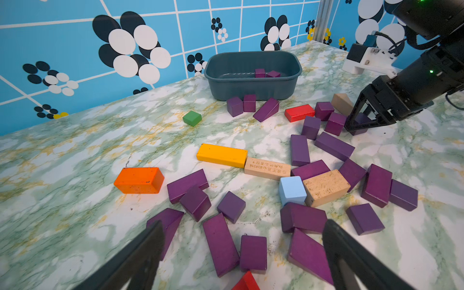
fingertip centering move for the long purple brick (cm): left by 2.3 / down by 11.4
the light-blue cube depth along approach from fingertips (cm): 10.8
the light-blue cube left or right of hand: right
